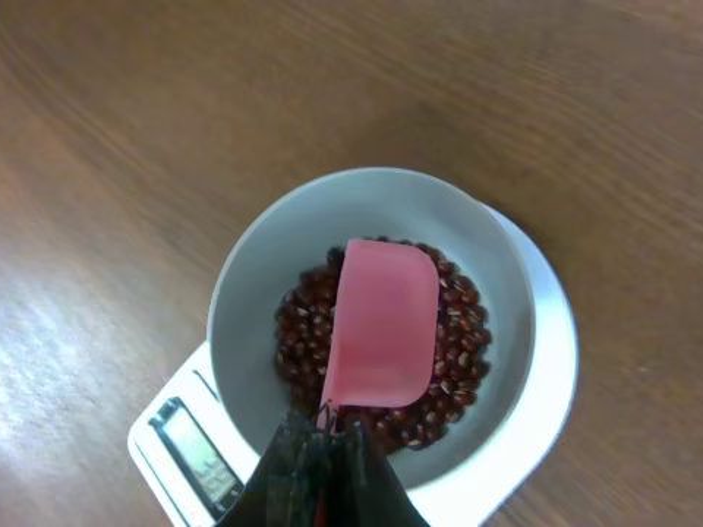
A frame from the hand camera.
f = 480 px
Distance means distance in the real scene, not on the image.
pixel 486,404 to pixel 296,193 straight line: 0.110 meters
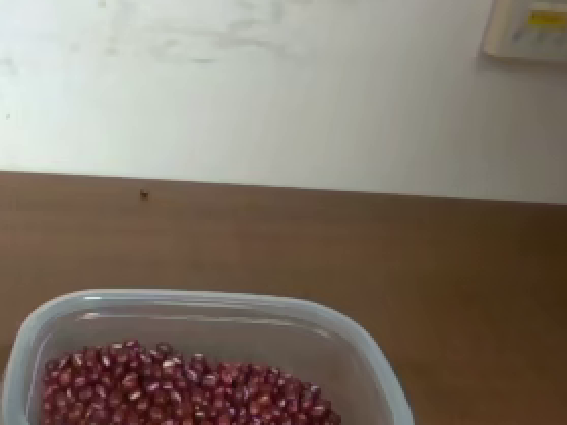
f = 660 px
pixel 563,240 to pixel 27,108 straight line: 0.496 meters
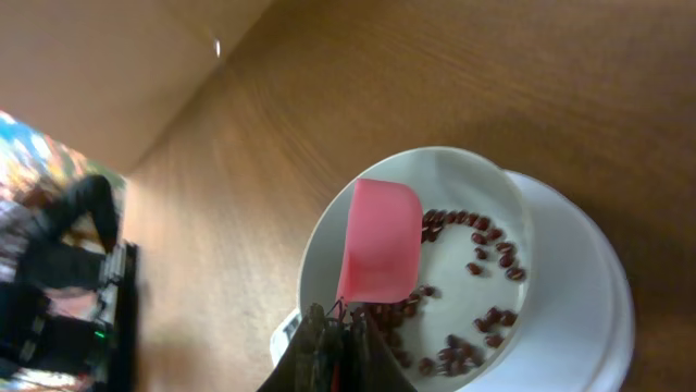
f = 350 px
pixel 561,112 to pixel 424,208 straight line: 0.122 meters
